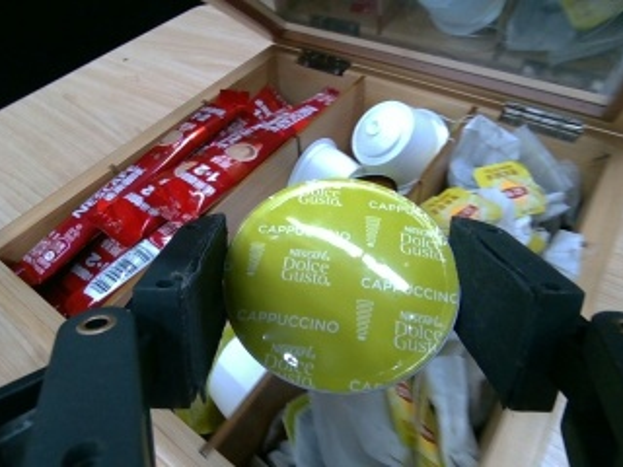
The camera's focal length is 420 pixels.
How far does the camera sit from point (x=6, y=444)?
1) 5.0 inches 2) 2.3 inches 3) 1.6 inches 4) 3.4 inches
2)
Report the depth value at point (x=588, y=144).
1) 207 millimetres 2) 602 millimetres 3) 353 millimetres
1)
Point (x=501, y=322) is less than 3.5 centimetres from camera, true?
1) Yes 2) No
2)
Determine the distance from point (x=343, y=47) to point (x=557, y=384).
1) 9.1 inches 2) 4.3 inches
1)
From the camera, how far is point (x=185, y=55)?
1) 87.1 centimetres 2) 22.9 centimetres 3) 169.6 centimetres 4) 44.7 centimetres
4)
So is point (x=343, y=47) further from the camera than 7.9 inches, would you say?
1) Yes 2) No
1)
